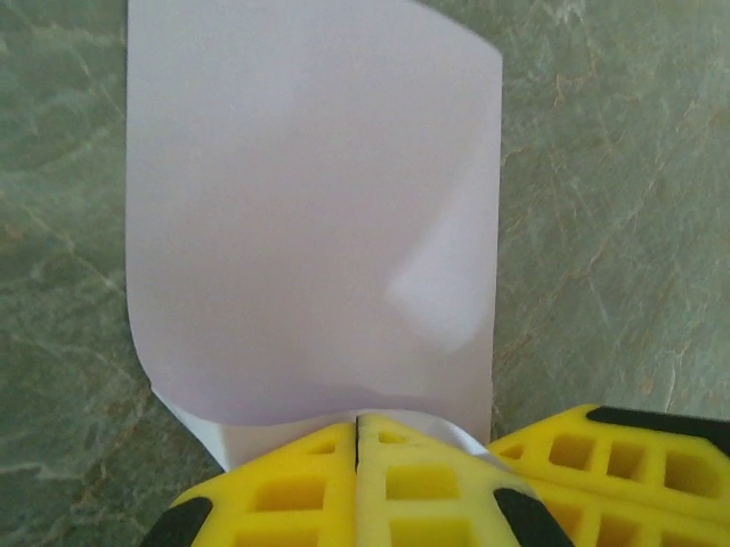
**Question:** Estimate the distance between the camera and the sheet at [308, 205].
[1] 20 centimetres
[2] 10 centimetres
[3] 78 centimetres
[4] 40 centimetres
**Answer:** [2] 10 centimetres

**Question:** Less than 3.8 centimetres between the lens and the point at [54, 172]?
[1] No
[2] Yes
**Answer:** [1] No

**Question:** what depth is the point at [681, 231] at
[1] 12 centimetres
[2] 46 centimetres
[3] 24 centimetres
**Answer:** [3] 24 centimetres

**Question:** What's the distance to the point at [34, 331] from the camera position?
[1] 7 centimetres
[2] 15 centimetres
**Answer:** [1] 7 centimetres

